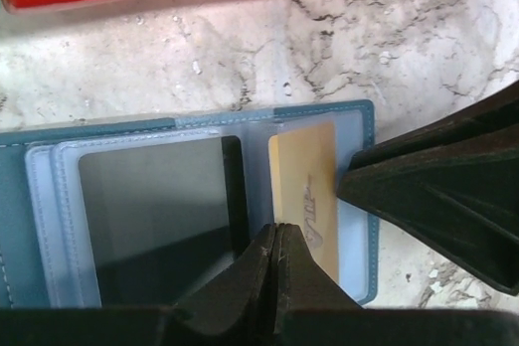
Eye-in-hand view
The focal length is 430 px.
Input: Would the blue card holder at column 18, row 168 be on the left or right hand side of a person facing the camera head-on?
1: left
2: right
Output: 2
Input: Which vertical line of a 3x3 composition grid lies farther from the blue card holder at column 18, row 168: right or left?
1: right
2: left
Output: 1
